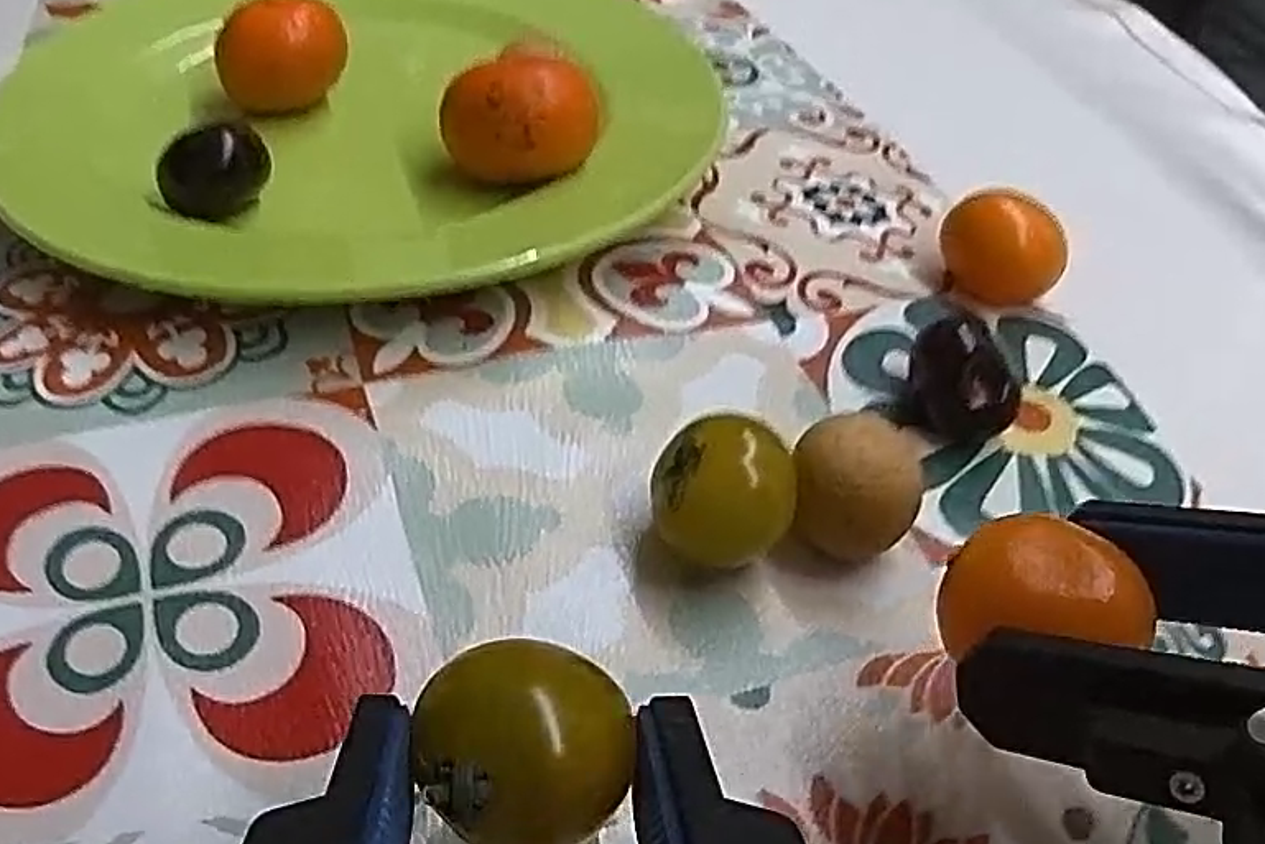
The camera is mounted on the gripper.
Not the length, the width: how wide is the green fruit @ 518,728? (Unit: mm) roughly 27 millimetres
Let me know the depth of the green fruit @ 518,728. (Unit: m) roughly 0.113 metres
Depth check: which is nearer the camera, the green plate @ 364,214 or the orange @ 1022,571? the orange
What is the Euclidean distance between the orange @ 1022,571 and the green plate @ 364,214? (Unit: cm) roughly 18.1 centimetres
